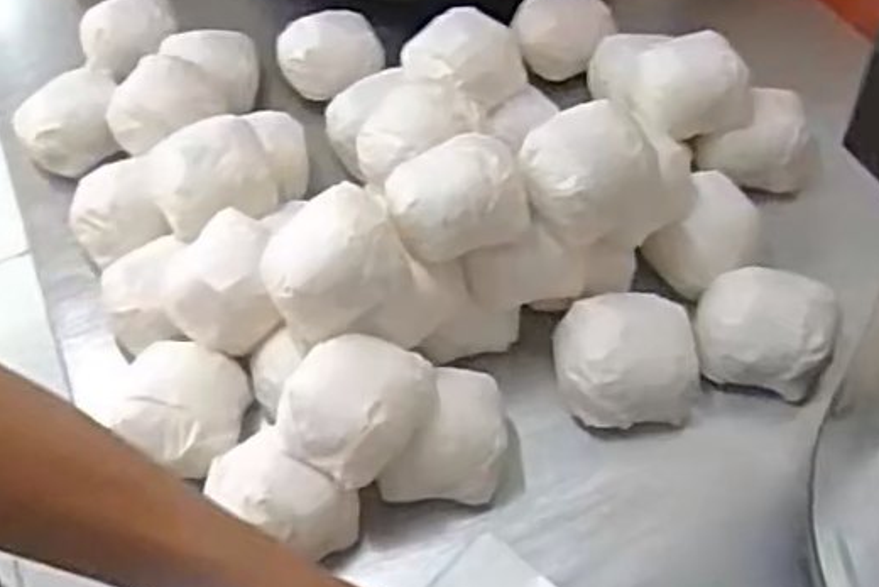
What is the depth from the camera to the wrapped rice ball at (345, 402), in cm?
60.7
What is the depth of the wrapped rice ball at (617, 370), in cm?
65.8
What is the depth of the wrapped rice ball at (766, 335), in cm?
67.3
